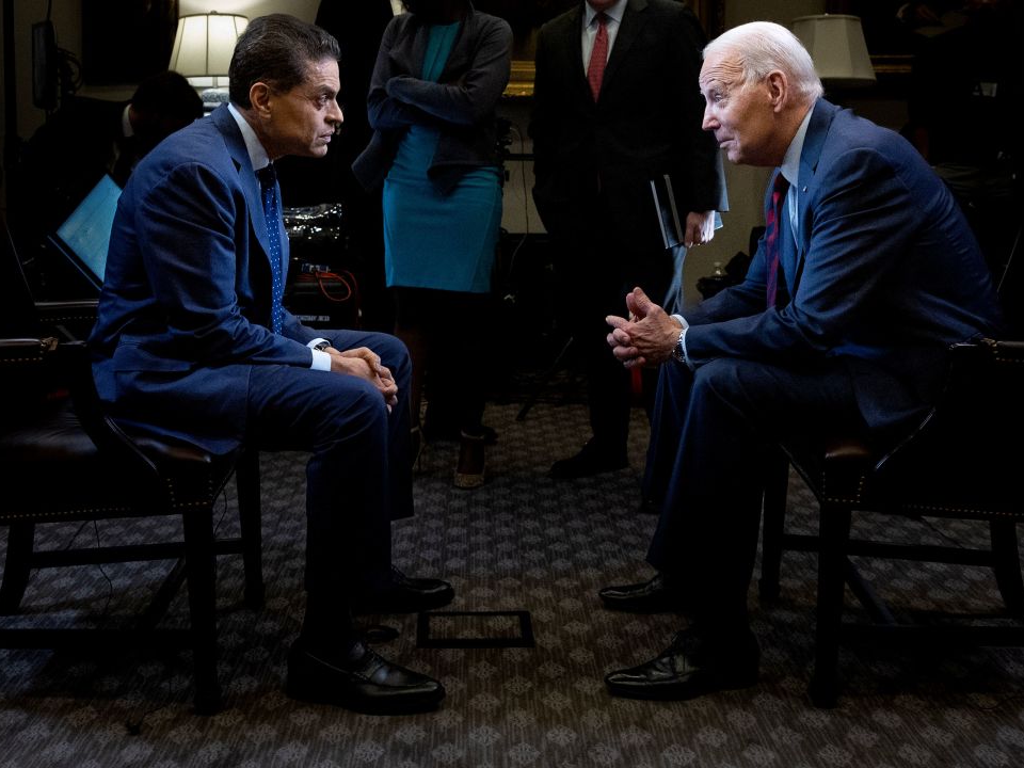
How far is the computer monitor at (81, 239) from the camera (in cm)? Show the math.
Endpoints: (120, 186), (61, 253)
True size ≈ 23.0 cm
Size in pixels = √((120 - 61)² + (253 - 186)²) = 89 px
Focal length ≈ 1160 px
Depth = focal length × true size / size in pixels = 1160 × 23.0 / 89 = 299.8 cm
